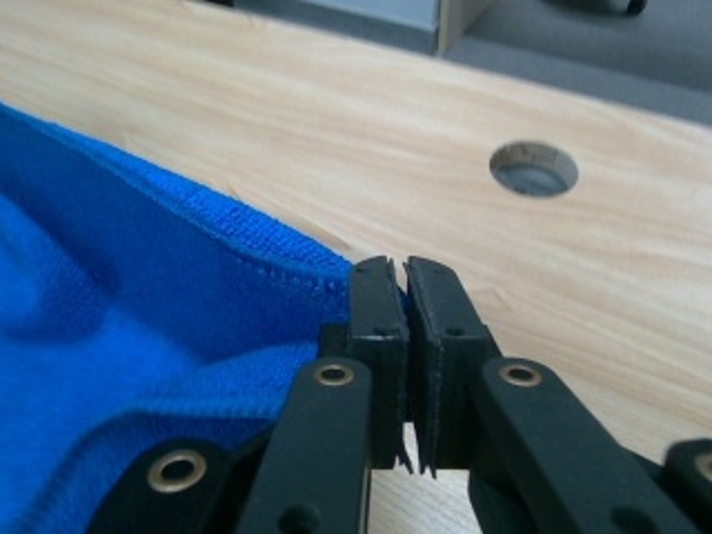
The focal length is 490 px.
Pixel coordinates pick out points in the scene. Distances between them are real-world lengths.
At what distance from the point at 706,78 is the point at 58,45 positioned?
60.25 inches

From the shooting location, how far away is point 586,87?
51.43 inches

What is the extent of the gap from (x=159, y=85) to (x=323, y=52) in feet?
0.415

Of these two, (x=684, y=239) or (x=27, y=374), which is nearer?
(x=27, y=374)

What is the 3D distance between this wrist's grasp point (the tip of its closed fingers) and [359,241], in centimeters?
14.2

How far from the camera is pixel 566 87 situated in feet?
4.302

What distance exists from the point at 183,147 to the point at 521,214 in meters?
0.212

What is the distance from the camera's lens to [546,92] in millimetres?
327

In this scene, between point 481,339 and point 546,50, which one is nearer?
point 481,339

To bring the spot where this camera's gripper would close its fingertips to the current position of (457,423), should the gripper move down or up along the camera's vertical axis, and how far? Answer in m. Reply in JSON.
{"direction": "down", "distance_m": 0.018}

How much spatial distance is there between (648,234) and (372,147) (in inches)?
6.28

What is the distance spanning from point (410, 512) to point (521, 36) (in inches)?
63.50

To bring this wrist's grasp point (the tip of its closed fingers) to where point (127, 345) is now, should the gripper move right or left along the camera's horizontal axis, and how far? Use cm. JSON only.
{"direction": "left", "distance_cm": 10.7}

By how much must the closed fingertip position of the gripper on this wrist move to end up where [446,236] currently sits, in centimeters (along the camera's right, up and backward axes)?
(3.8, 2.2, -14.0)

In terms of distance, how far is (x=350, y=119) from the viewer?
0.320 m

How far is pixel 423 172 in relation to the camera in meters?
0.283

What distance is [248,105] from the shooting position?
33.5 cm

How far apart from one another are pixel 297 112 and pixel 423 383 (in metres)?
0.282

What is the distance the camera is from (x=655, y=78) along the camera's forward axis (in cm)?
131.2

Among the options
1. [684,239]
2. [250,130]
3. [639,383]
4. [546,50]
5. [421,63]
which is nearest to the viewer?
[639,383]

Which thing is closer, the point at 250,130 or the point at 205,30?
the point at 250,130

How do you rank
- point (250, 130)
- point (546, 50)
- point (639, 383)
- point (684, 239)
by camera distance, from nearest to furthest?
point (639, 383), point (684, 239), point (250, 130), point (546, 50)

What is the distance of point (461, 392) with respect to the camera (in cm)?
7.6

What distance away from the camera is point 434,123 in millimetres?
311

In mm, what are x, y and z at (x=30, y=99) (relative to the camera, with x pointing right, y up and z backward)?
(-242, 125, -356)

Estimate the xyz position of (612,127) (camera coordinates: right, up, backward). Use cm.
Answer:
(16.0, 8.7, -30.0)

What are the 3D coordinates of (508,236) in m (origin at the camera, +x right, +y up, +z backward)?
(0.079, 0.016, -0.250)
